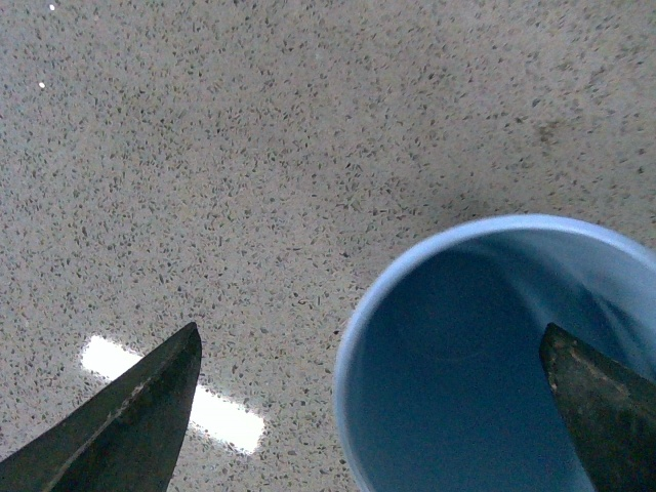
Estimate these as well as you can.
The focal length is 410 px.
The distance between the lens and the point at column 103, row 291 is 21.5 centimetres.
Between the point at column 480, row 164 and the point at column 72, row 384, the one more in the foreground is the point at column 480, row 164.
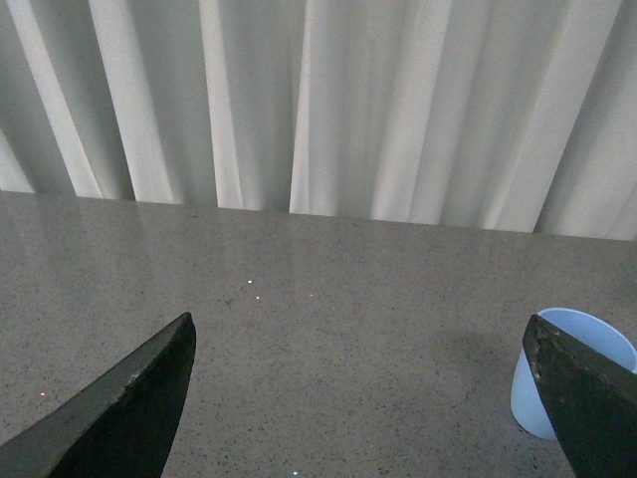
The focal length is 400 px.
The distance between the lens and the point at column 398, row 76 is 56.1 centimetres.
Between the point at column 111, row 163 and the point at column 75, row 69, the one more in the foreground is the point at column 75, row 69.
